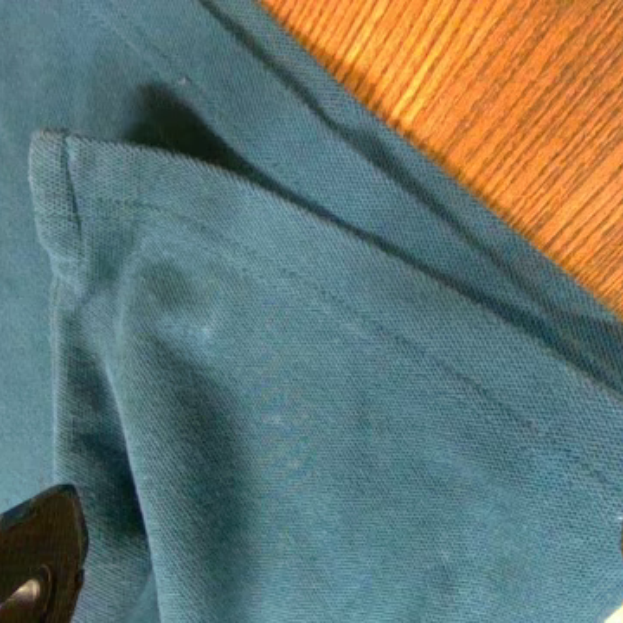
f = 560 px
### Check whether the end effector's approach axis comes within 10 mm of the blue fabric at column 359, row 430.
no

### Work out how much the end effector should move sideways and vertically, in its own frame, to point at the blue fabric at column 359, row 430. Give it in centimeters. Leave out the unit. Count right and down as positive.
[-0.2, 2.3]

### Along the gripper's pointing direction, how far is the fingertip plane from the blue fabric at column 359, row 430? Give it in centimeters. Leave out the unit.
5.5

